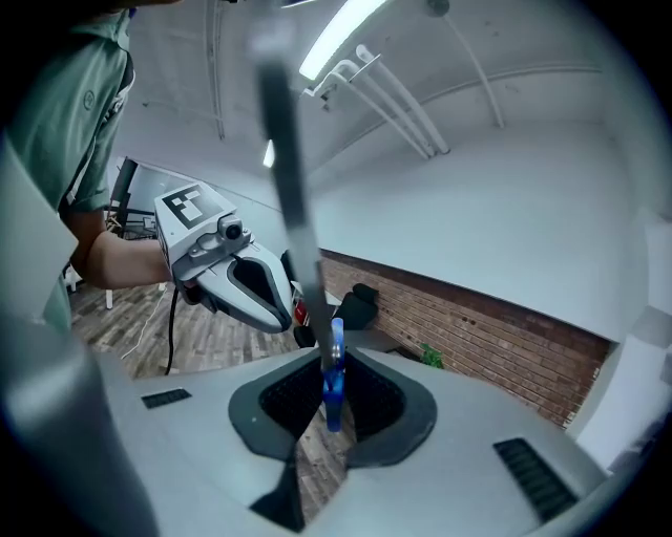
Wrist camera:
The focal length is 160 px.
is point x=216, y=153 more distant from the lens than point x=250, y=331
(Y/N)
Y.
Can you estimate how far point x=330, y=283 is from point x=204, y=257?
~2.52 m
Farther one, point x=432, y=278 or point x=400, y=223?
Point x=400, y=223, it's more distant.
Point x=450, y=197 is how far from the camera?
It's roughly 1.20 m from the lens.
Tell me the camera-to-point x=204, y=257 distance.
The camera is 0.14 m from point x=204, y=257.
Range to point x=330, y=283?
Roughly 2.64 m.
